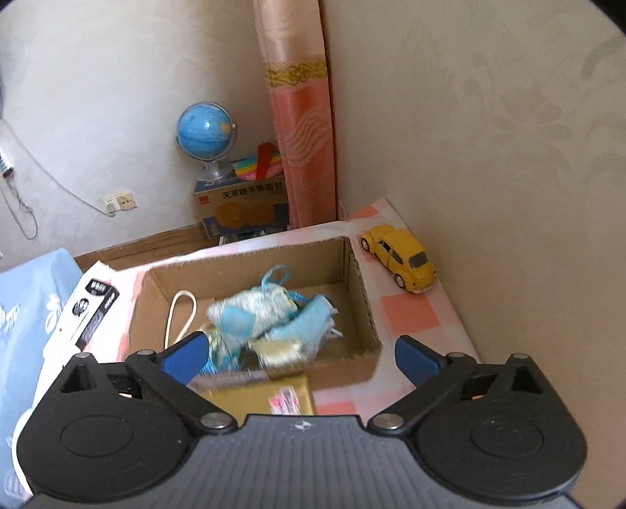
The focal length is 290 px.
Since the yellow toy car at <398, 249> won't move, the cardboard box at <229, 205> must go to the right in the image to meet it.
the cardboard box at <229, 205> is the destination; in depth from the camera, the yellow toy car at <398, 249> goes farther
